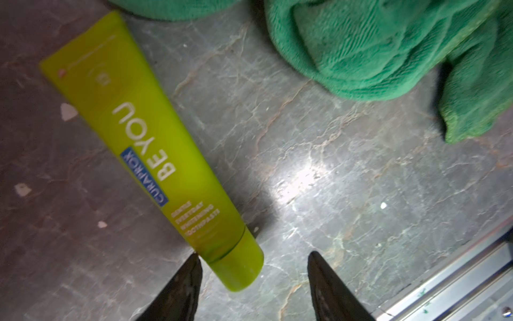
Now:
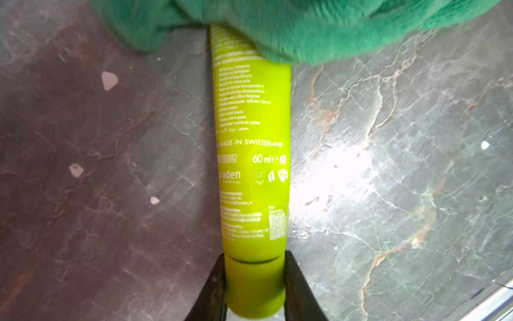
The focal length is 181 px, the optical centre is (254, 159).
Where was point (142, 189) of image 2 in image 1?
[90, 214]
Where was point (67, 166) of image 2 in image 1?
[12, 185]
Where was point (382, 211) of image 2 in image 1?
[302, 249]
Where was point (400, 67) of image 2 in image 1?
[328, 139]
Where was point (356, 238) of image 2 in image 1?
[279, 269]
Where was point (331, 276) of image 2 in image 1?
[256, 299]
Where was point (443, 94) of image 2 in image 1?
[357, 164]
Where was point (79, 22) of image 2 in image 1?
[43, 54]
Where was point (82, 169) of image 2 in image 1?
[29, 190]
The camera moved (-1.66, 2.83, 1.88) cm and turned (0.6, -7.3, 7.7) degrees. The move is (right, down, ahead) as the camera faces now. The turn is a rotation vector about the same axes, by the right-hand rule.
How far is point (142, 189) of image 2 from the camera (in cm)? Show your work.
In image 1: (90, 214)
Lens distortion: small
Corrected for the turn = (90, 214) rotated by (-0.6, 7.3, -7.7) degrees = (135, 229)
Parallax in y = 229 − 189 = 40 px
Pixels from centre = 229 − 159 = 70 px
Depth = (focal length × move down − pixels from centre × move ahead) / parallax = (181 × 2.83 − 70 × 1.88) / 40 = (512.23 − 131.6) / 40 = 380.63 / 40 = 9.5 cm
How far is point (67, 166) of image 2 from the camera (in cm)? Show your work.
In image 1: (12, 185)
Lens distortion: small
Corrected for the turn = (12, 185) rotated by (-0.6, 7.3, -7.7) degrees = (71, 210)
Parallax in y = 210 − 166 = 44 px
Pixels from centre = 210 − 159 = 51 px
Depth = (focal length × move down − pixels from centre × move ahead) / parallax = (181 × 2.83 − 51 × 1.88) / 44 = (512.23 − 95.88) / 44 = 416.35 / 44 = 9.5 cm
